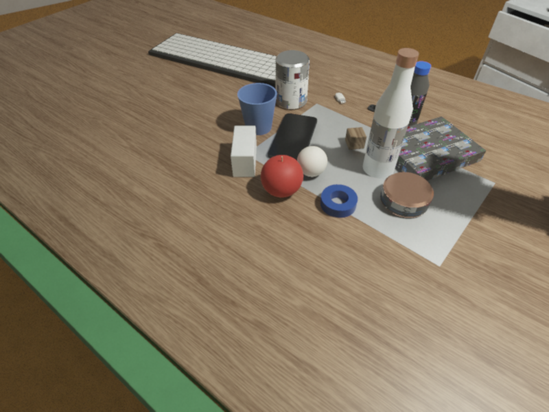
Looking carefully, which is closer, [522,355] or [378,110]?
[522,355]

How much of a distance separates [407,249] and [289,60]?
465mm

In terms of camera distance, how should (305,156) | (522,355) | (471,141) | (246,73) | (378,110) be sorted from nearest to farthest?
(522,355), (378,110), (305,156), (471,141), (246,73)

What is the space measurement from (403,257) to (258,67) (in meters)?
0.631

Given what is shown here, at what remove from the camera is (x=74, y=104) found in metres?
0.895

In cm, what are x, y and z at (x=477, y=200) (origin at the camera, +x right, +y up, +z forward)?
(36.4, 1.0, 67.4)

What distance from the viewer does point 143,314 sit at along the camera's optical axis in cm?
53.2

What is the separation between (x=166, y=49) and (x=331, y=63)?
458 mm

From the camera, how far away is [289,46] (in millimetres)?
1087

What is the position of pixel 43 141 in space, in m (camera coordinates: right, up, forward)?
(-0.492, 0.138, 0.800)

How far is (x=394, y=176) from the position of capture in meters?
0.667

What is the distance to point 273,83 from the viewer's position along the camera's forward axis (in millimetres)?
926

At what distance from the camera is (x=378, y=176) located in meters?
0.710

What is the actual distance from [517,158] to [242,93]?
22.40 inches

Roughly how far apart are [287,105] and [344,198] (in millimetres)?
299

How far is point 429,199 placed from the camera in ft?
2.066

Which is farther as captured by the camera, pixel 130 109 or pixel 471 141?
pixel 130 109

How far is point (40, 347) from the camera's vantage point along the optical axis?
3.797 feet

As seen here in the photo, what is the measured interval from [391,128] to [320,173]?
0.485 feet

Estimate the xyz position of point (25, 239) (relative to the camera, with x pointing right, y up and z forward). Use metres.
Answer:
(-0.167, -0.023, 0.252)

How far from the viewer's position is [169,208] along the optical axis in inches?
26.28

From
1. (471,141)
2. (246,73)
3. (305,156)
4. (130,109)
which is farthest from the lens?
(246,73)

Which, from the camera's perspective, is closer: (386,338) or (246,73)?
(386,338)
